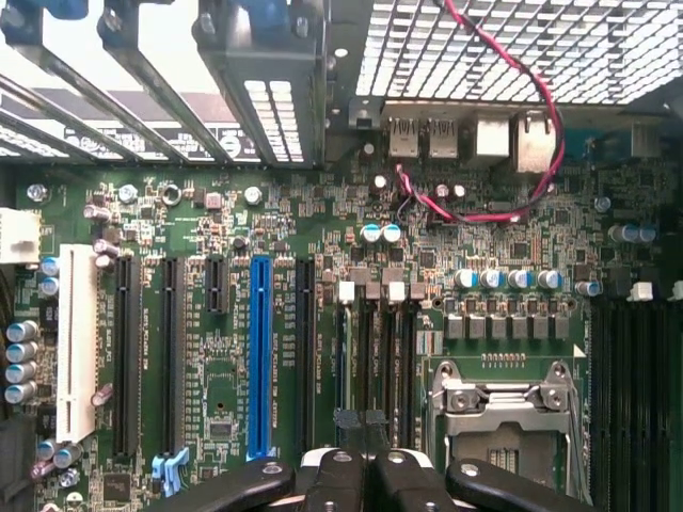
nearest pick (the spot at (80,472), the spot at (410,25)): spot at (410,25)
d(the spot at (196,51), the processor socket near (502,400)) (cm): 18.9
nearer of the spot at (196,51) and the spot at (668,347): spot at (196,51)
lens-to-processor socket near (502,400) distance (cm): 19.8
